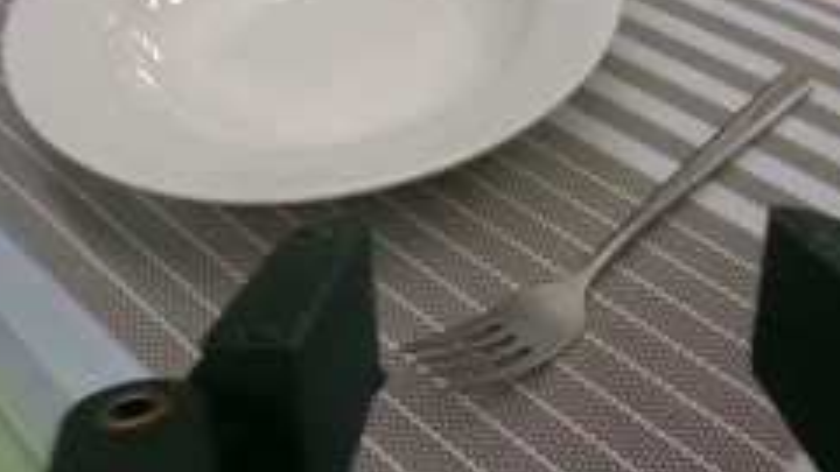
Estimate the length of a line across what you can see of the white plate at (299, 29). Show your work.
Real size: about 20.0 cm
Edge pixels: (5, 33), (610, 33)
Size in the image = 610 - 5 = 605 px
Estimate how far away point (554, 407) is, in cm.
20.8
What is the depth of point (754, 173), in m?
0.257
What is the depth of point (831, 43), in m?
0.296
